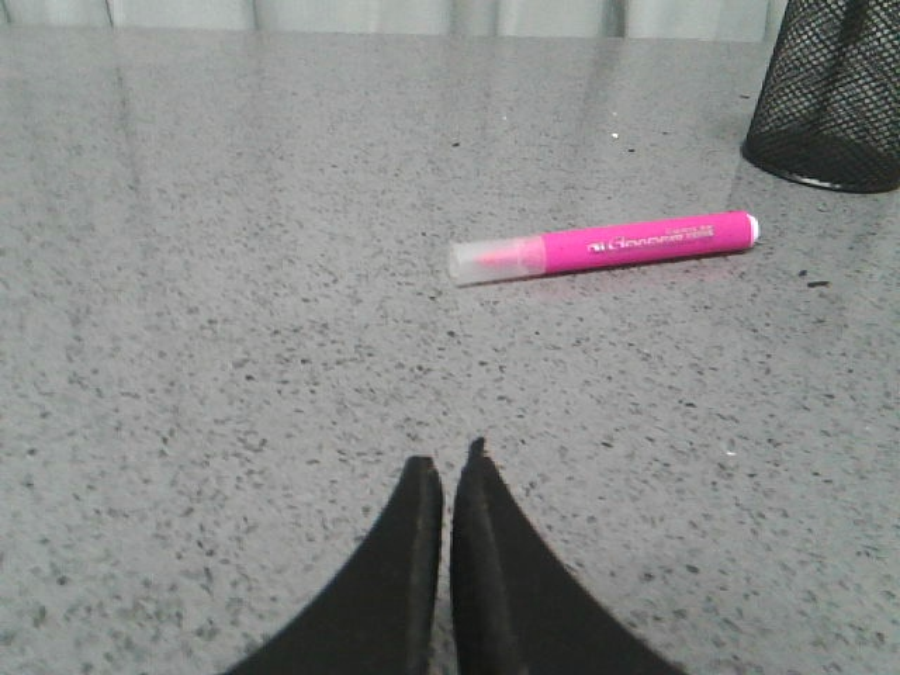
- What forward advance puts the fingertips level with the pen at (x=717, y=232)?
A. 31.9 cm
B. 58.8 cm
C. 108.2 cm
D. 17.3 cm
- D.
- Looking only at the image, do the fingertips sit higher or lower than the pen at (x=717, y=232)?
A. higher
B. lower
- B.
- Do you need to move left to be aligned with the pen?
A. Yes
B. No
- B.
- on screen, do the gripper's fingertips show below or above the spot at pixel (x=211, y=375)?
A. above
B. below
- B.
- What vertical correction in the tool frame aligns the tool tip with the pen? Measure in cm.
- up 0.3 cm
